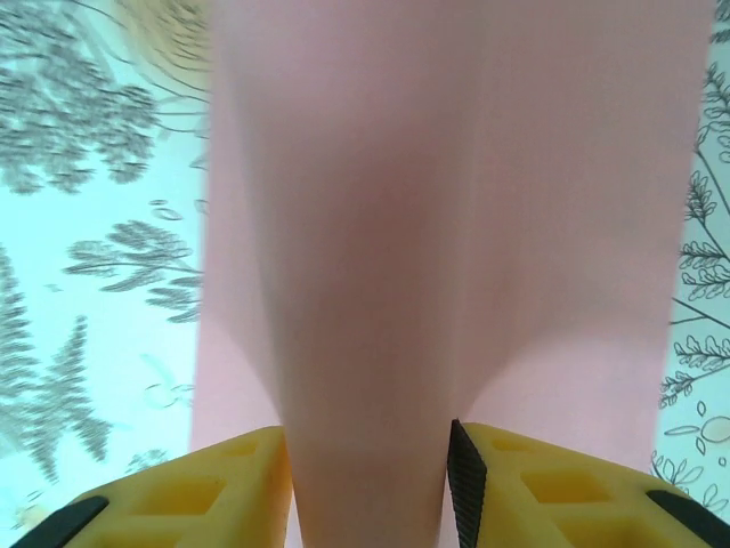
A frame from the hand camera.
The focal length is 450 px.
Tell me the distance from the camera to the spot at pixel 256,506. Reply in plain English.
From where the picture was taken, the spot at pixel 256,506 is about 2.5 inches away.
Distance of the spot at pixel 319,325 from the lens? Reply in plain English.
The depth of the spot at pixel 319,325 is 4.5 inches.
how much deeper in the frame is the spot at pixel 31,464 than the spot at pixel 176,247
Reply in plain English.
Relative to the camera, the spot at pixel 31,464 is deeper than the spot at pixel 176,247 by 1.0 inches.
